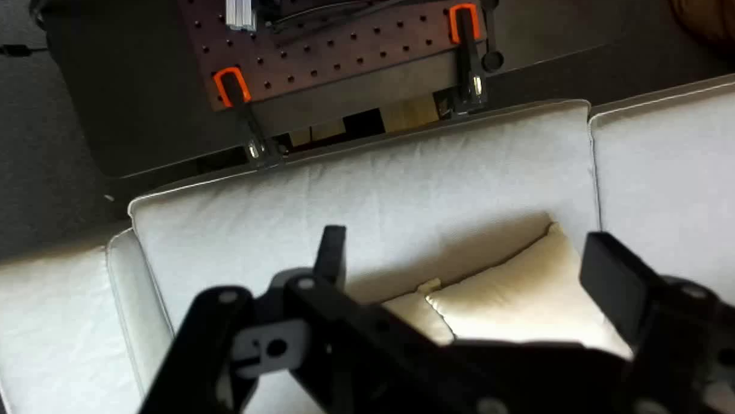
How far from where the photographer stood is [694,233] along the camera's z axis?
0.900 meters

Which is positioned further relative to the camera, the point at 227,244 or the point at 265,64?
the point at 227,244

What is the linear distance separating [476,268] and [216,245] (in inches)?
19.66

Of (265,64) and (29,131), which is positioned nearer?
(265,64)

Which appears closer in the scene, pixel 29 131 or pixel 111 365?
pixel 111 365

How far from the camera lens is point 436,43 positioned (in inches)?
24.21

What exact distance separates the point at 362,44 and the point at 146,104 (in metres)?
0.307

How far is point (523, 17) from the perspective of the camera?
0.640 m

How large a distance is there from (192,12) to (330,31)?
0.594ft

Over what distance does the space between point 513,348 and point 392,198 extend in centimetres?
74.3

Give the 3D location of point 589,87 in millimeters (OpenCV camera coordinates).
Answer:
(718, -386, 1413)

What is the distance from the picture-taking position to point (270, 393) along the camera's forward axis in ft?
2.892

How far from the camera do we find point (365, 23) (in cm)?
60.0

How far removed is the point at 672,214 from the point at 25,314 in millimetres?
1211

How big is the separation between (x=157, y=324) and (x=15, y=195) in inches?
36.54

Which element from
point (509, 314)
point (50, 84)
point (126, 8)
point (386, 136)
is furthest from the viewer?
point (50, 84)

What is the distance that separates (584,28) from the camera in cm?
65.0

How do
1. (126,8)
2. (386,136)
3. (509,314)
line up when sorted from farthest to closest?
(386,136), (509,314), (126,8)

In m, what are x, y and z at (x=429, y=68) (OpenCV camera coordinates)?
(0.089, -0.199, 0.632)

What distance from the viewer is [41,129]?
53.76 inches

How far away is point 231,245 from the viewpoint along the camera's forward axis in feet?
2.740

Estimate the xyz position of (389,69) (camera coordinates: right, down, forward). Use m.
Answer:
(0.031, -0.196, 0.628)

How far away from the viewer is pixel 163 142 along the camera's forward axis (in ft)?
2.031
